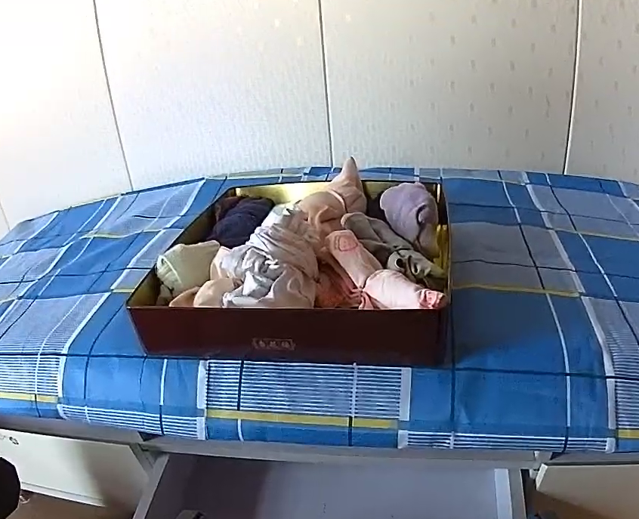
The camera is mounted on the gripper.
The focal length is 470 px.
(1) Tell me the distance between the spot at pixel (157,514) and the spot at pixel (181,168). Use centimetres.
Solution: ~59.3 centimetres
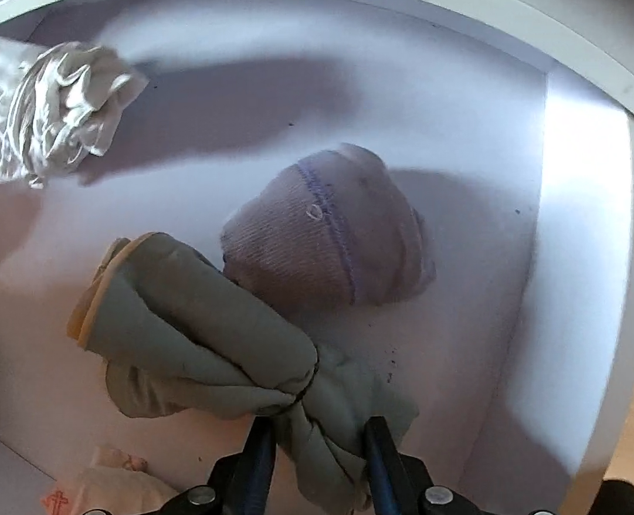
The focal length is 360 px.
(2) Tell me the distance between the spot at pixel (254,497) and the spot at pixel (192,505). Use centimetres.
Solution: ~1.7 centimetres
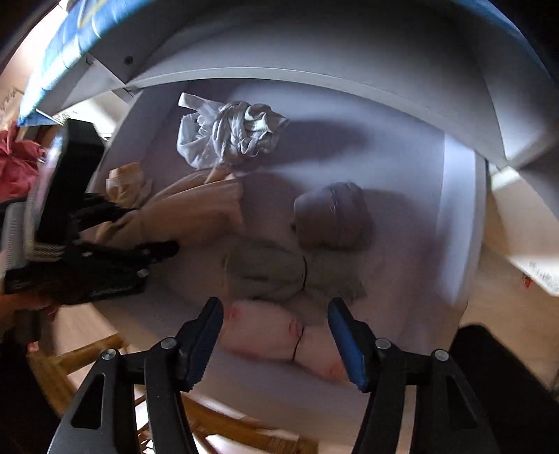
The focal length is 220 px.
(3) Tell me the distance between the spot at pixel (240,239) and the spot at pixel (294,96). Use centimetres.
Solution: ~24.0 centimetres
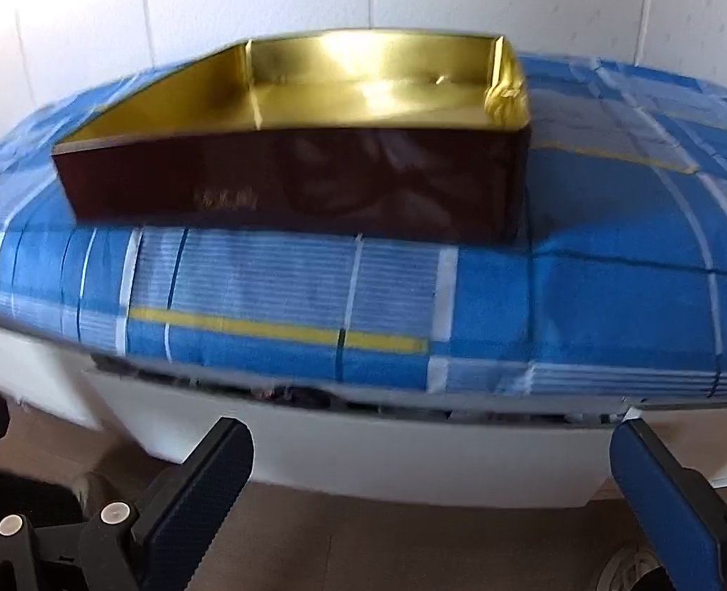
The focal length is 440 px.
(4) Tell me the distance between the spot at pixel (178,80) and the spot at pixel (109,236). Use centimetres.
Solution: ~17.2 centimetres
